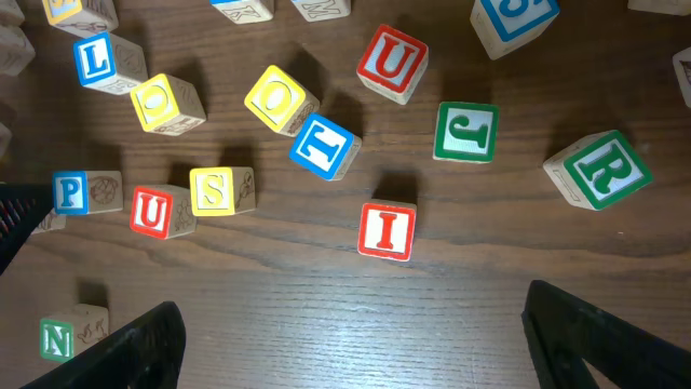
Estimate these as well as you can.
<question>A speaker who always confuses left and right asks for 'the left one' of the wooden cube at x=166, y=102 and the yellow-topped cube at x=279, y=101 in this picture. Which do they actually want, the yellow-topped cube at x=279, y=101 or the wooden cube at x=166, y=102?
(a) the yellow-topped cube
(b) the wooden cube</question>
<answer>a</answer>
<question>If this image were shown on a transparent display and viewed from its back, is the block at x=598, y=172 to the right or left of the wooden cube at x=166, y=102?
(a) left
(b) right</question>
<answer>a</answer>
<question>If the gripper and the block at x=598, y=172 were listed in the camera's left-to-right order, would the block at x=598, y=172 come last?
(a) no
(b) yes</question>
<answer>b</answer>
